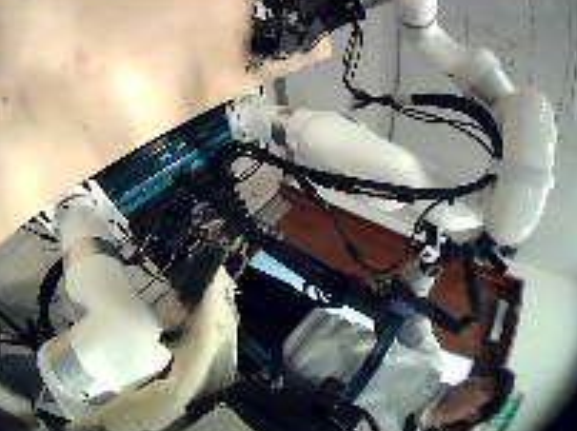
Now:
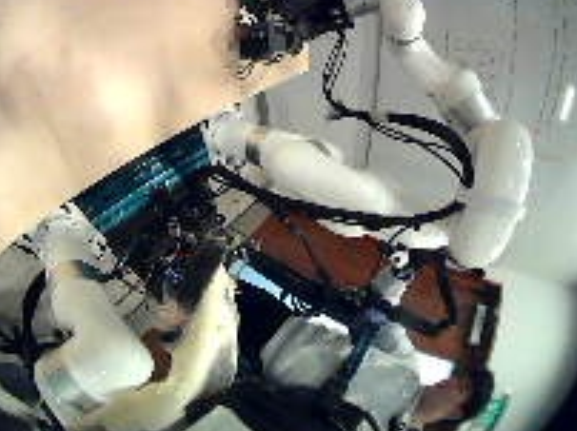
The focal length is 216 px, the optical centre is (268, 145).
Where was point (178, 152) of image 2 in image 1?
[202, 134]
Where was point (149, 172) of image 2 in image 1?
[174, 153]
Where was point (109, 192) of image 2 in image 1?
[132, 171]
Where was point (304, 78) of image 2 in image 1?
[324, 65]
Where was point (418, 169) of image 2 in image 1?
[443, 151]
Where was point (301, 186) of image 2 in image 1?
[328, 160]
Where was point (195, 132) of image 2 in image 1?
[220, 113]
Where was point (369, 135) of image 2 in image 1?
[392, 122]
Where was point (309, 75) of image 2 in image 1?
[330, 62]
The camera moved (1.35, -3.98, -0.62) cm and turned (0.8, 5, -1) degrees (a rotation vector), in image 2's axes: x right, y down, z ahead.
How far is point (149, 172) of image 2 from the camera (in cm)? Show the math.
Same point in image 1: (174, 153)
Lens distortion: too large to triangulate
Estimated depth ≈ 44.3 cm
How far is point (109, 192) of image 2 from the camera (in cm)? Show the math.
Same point in image 1: (132, 171)
Lens distortion: too large to triangulate
Estimated depth ≈ 38.0 cm
